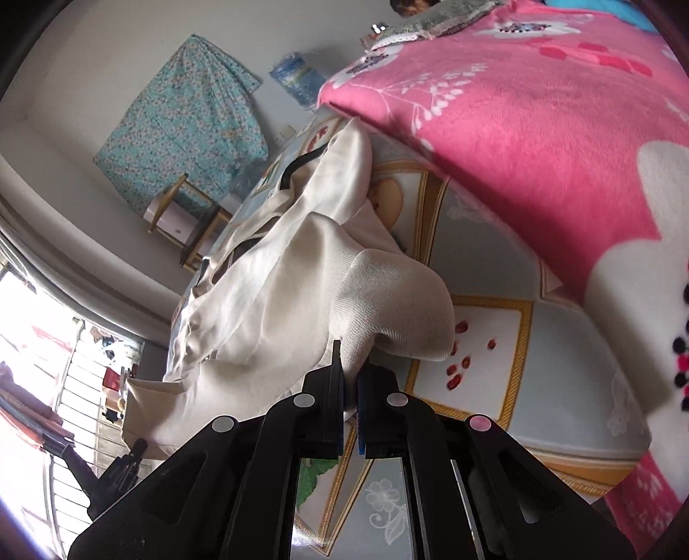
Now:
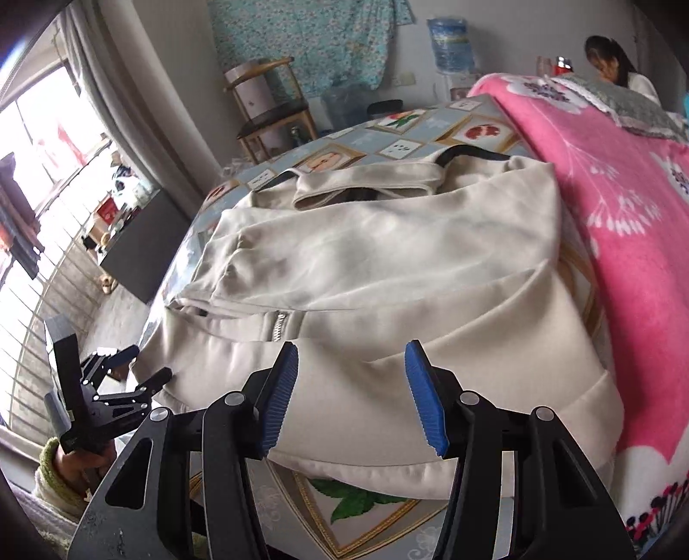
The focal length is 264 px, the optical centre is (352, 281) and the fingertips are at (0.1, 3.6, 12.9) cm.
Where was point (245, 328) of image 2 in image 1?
[193, 377]
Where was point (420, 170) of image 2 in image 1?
[273, 203]
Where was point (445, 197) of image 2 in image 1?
[291, 210]
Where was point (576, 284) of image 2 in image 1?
[403, 187]
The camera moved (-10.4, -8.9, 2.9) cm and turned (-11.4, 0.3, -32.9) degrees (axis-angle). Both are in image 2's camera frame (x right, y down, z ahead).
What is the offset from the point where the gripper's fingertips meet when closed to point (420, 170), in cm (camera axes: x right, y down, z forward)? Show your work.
Same point in image 1: (273, 203)
Lens distortion: too large to triangulate
Depth by eye ≈ 30.0 cm
Right of the camera ≈ 8.5 cm
Down from the camera ≈ -13.8 cm
Offset = (right, down, depth) - fingertips = (8.5, -13.8, 30.0) - (0.1, 3.6, 12.9) = (8.4, -17.4, 17.1) cm
Between the fingers? no
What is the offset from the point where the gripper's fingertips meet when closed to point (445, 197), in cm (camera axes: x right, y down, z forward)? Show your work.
Same point in image 1: (291, 210)
Lens distortion: too large to triangulate
Depth by eye ≈ 27.2 cm
Right of the camera ≈ 10.4 cm
Down from the camera ≈ -9.4 cm
Offset = (right, down, depth) - fingertips = (10.4, -9.4, 27.2) - (0.1, 3.6, 12.9) = (10.3, -13.0, 14.3) cm
Between the fingers? no
